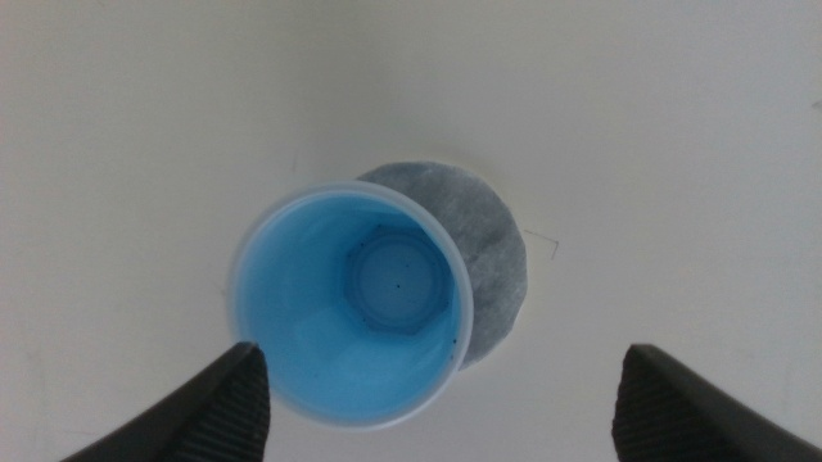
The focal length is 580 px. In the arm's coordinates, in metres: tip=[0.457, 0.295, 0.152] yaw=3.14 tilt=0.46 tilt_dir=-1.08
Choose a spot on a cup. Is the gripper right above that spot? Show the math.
Cup: pixel (349, 304)
Going straight down, the gripper lands at: (497, 318)
Error right in the image ≈ -0.060 m
Error up in the image ≈ 0.006 m
Image right, in the arm's axes = (cos(yaw), sin(yaw)) = (cos(3.14), sin(3.14)) = (-1.000, 0.002)
Image up, in the arm's axes = (-sin(yaw), cos(yaw)) = (-0.002, -1.000)
Move = error right * image right + error up * image up = -0.060 * (-1.000, 0.002) + 0.006 * (-0.002, -1.000) = (0.060, -0.006) m
Goal = tip + move = (0.457, 0.295) + (0.060, -0.006) = (0.517, 0.289) m
Length of the move = sqrt(0.060^2 + (-0.006)^2) = 0.060 m
Lined up (within 0.02 m)? 0.060 >= 0.02, so no
